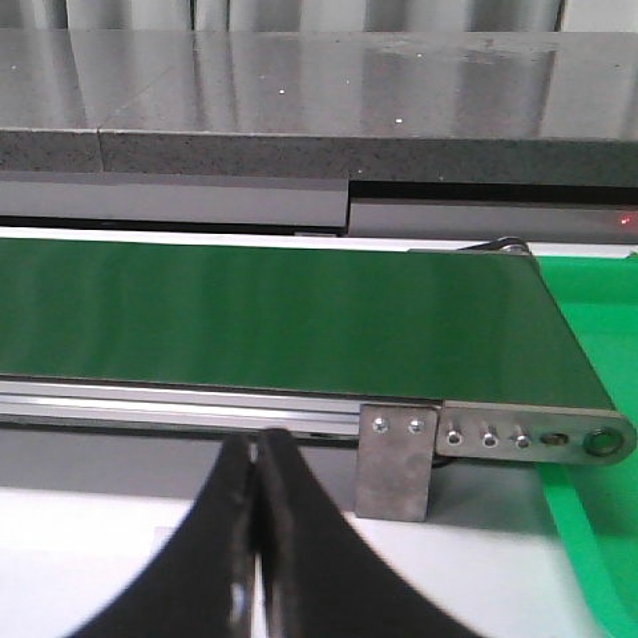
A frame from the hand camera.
Should the TCP slide left or right to align with the green belt at (x=190, y=311)?

Left!

Which of the roller bracket at (x=523, y=436) or the green bin at (x=628, y=347) is nearest the gripper's fingertips?

Closer one's the roller bracket.

Distance of the green belt at (x=190, y=311) from the lens? In m, please. No need to be exact.

Roughly 0.36m from the viewpoint.

